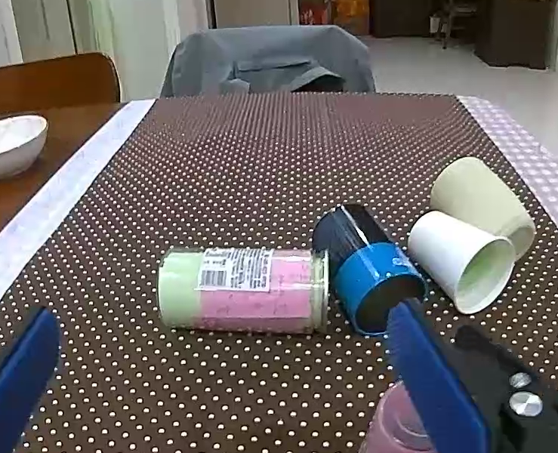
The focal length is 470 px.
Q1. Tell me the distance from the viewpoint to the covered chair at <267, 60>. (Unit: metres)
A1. about 1.084 m

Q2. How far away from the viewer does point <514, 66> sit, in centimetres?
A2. about 358.7 cm

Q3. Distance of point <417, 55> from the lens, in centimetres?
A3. about 384.2 cm

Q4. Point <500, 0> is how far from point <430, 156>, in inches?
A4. about 141.3 in

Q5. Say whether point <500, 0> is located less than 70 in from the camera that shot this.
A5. no

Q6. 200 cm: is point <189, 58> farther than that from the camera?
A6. no

